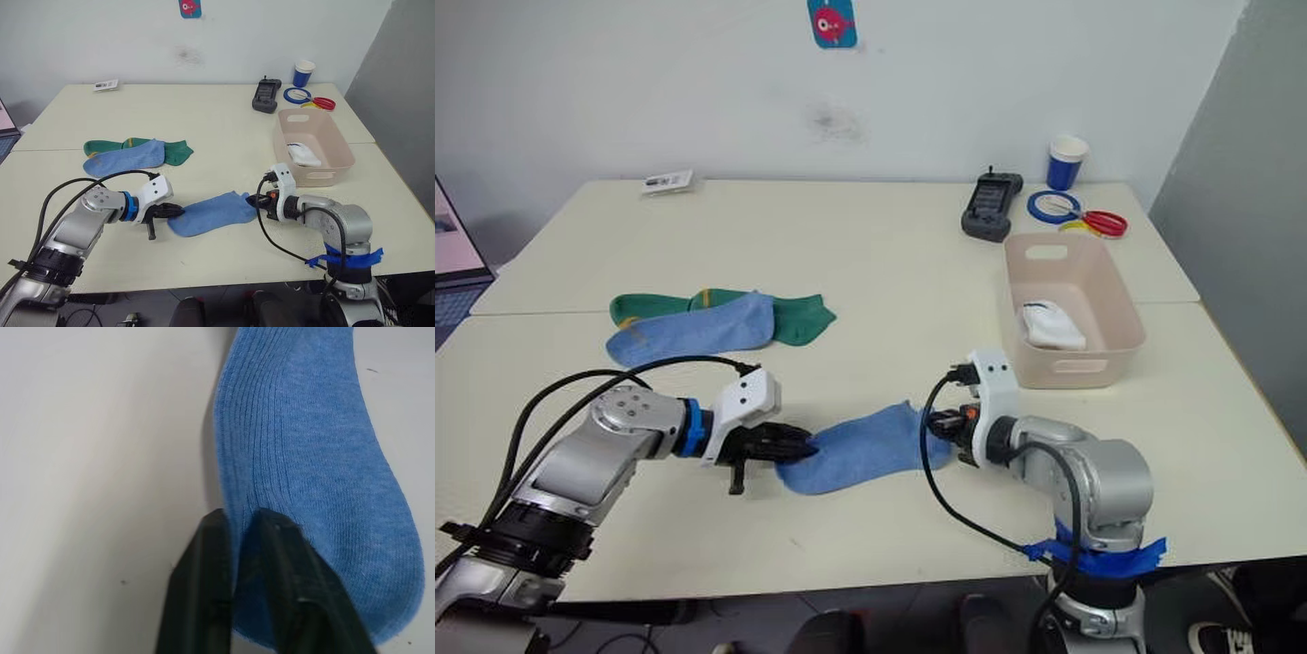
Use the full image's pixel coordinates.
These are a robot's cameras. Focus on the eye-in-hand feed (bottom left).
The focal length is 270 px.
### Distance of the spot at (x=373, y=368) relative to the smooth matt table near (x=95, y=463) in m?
Straight line: 0.161 meters.

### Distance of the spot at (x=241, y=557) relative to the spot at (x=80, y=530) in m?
Straight line: 0.062 meters.

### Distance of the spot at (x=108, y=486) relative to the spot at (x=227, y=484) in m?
Straight line: 0.049 meters.

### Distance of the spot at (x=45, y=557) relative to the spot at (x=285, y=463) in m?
Straight line: 0.098 meters.

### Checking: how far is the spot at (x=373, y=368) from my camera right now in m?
About 0.155 meters from the camera.

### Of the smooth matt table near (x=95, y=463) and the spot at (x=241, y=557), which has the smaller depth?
The nearer one is the spot at (x=241, y=557).

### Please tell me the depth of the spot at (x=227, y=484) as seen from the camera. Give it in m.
0.098 meters.

